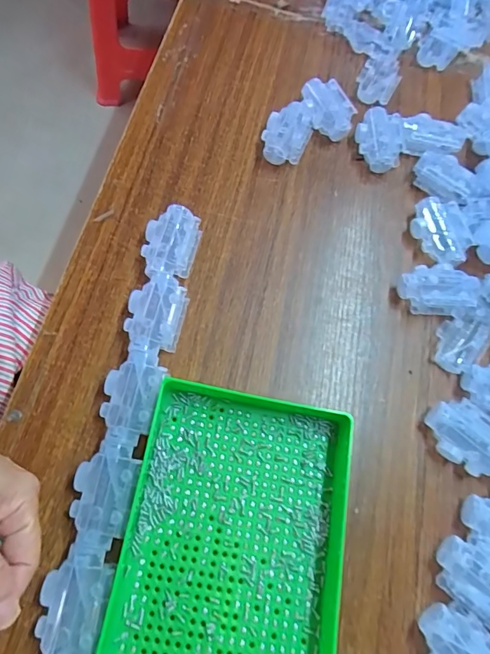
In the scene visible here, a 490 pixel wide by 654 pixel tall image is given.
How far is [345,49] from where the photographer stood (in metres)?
0.502

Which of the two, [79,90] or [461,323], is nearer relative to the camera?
[461,323]

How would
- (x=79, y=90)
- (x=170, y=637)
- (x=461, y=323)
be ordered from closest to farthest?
(x=170, y=637) → (x=461, y=323) → (x=79, y=90)

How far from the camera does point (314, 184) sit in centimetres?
43.1

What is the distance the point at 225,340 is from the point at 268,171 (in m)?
0.186

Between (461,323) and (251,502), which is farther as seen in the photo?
(461,323)

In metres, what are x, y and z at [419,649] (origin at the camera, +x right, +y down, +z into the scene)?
(0.123, 0.227, 0.325)

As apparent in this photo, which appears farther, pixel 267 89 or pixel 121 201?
pixel 267 89

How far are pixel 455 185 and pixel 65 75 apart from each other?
4.424 ft

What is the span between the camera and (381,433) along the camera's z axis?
36.7cm

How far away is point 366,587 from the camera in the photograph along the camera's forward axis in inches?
13.08

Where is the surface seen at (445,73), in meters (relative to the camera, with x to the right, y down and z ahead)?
(0.251, -0.318, 0.521)

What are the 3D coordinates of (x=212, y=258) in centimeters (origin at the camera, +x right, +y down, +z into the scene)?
(-3.0, -6.4, 39.4)

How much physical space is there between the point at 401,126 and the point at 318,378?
0.942 ft

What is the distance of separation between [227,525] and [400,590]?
5.39 inches

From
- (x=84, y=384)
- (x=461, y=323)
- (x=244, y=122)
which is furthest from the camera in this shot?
(x=244, y=122)

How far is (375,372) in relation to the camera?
15.04 inches

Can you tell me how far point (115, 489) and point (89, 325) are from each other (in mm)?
133

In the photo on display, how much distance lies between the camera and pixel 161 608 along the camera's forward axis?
0.989 ft

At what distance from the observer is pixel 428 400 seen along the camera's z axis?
1.252 ft

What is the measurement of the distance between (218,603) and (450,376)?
10.22 inches

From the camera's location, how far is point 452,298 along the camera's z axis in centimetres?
38.7

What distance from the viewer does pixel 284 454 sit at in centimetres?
34.0
